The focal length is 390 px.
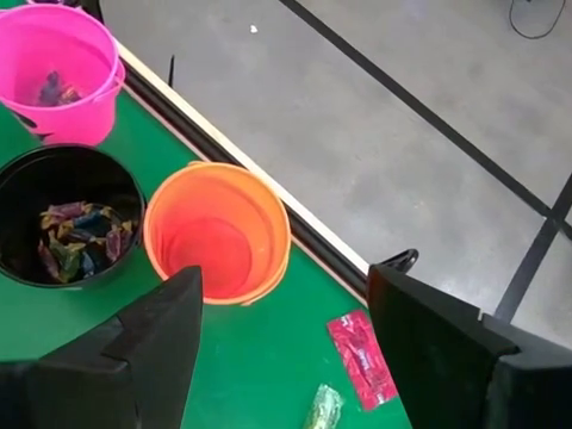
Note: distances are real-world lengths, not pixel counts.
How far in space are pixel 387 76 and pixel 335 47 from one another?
0.965 feet

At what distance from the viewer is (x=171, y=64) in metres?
1.614

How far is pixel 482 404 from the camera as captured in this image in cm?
6.4

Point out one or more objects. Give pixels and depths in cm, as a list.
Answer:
- orange bucket (218, 232): 49.7 cm

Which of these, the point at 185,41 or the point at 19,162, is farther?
the point at 185,41

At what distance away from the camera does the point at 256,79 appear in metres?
1.711

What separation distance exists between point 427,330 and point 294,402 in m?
0.423

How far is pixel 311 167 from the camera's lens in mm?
1626

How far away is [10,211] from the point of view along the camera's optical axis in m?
0.368

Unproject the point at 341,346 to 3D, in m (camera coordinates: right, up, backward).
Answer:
(0.068, -0.165, -0.490)

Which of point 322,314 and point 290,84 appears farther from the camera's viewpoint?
point 290,84

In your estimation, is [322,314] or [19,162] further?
[322,314]

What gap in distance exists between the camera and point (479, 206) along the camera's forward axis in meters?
1.786

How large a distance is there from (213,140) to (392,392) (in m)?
0.401

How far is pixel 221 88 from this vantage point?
164.1 cm

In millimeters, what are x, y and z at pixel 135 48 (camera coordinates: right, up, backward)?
(-643, 709, -1595)

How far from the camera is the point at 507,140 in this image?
198.8 cm

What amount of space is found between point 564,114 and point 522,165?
0.497 metres
